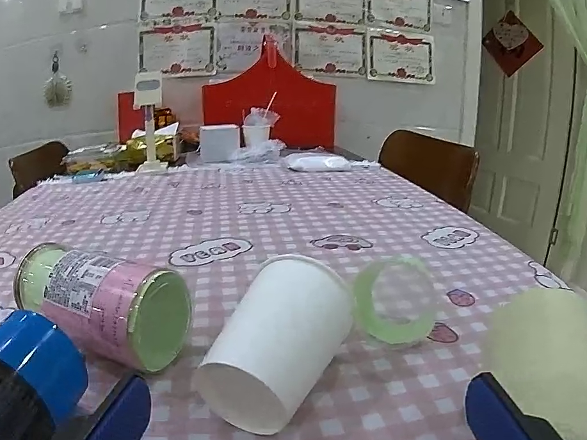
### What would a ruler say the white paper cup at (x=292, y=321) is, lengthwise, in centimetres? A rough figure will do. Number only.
10

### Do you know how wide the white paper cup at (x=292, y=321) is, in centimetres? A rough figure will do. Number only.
6

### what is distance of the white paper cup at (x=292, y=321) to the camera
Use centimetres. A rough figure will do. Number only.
20

